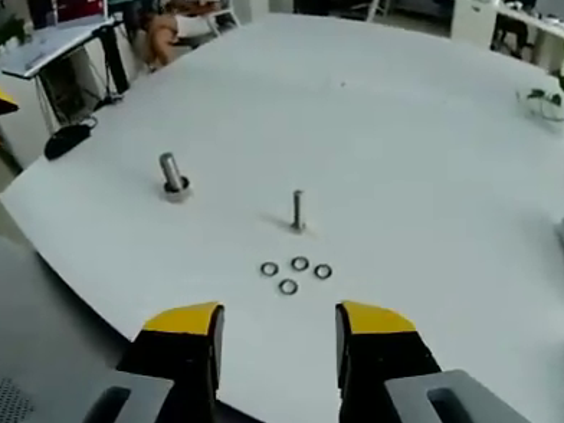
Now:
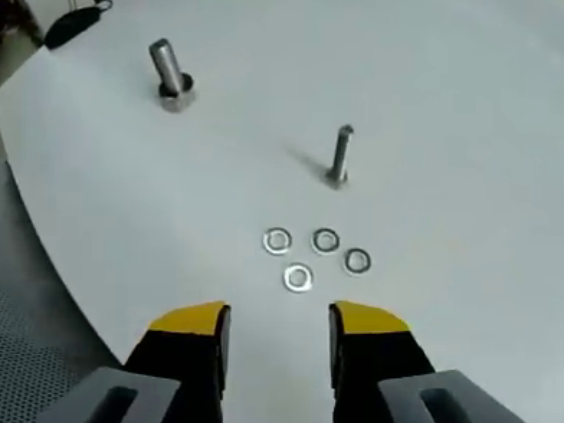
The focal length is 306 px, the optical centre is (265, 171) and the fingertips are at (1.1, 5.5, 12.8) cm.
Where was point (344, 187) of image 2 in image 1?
[305, 233]
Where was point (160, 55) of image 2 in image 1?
[167, 164]
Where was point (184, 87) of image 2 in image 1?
[184, 185]
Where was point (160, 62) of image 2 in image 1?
[167, 169]
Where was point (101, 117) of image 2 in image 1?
[118, 211]
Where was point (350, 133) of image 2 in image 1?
[301, 194]
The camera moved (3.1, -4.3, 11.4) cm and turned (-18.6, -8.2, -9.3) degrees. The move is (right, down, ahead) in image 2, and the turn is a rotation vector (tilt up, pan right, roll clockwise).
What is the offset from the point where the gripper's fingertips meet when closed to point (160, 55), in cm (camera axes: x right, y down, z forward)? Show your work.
Same point in image 1: (167, 164)
Lens distortion: too large to triangulate
Depth: about 22.4 cm
Right of the camera: about -8.5 cm
Down from the camera: about -9.4 cm
Offset = (right, down, depth) - fingertips = (-8.5, -9.4, 22.4) - (1.1, 5.5, 12.8) = (-9.6, -14.9, 9.6) cm
Between the fingers? no
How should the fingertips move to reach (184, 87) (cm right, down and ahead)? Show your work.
Same point in image 1: (184, 185)
Lens distortion: small
Without the rotation = (184, 185) rotated by (18.6, 8.2, 9.3) degrees = (234, 74)
Shift in x = 234 - 184 = 50 px
Pixels from centre = 234 - 265 = -31 px
Depth = (focal length * move right - pixels from centre * move ahead) / shift = (306 * 3.1 - (-31) * 11.4) / 50 = (948.6 - (-353.4)) / 50 = 1302 / 50 = 26.0 cm
Right of the camera: about -7.3 cm
Down from the camera: about -7.6 cm
Offset = (right, down, depth) - fingertips = (-7.3, -7.6, 26.0) - (1.1, 5.5, 12.8) = (-8.4, -13.1, 13.2) cm
Between the fingers? no
